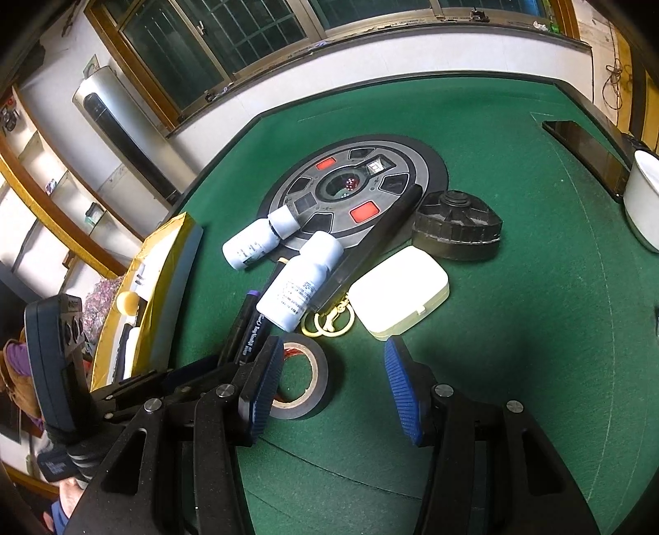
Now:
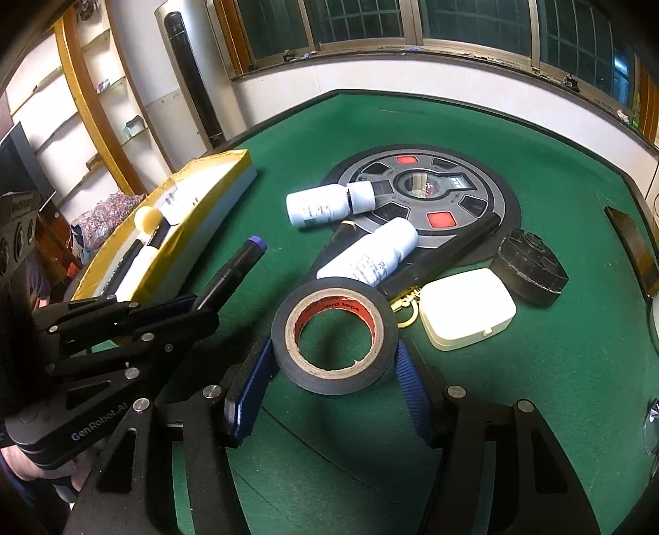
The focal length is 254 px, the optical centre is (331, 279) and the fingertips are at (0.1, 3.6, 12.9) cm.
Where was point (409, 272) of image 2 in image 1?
[334, 280]
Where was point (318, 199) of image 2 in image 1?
[248, 239]
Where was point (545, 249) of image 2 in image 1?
[471, 200]
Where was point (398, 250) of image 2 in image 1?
[320, 264]
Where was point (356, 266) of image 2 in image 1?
[283, 294]
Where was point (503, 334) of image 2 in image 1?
[448, 303]
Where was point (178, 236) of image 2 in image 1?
[150, 313]
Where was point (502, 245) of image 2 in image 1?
[415, 219]
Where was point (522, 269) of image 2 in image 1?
[441, 234]
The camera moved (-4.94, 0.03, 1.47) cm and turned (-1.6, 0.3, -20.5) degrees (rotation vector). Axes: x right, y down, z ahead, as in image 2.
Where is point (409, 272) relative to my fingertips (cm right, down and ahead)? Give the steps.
Same point in image 1: (334, 280)
Lens distortion: small
Corrected for the turn = (334, 280) rotated by (1.6, -0.3, 20.5) degrees = (333, 274)
Disparity in x = 333 − 409 = -76 px
Pixels from centre = 333 − 331 = 2 px
Depth = (focal length × move right − pixels from centre × move ahead) / disparity = (254 × (-4.94) − 2 × 1.47) / (-76) = (-1254.76 − 2.94) / (-76) = -1257.7 / (-76) = 16.5 cm
Right of the camera ≈ 5.2 cm
Down from the camera ≈ -0.5 cm
From the fingertips = (right, down, depth) − fingertips = (5.2, -0.5, 16.5) − (0.1, 3.6, 12.9) = (5.1, -4.1, 3.6) cm
Between the fingers? no
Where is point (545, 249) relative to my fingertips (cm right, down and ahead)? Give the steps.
Same point in image 1: (471, 200)
Lens distortion: too large to triangulate
Estimated depth ≈ 14.0 cm
Right of the camera ≈ 16.3 cm
Down from the camera ≈ -2.3 cm
From the fingertips = (right, down, depth) − fingertips = (16.3, -2.3, 14.0) − (0.1, 3.6, 12.9) = (16.2, -5.9, 1.1) cm
Between the fingers? no
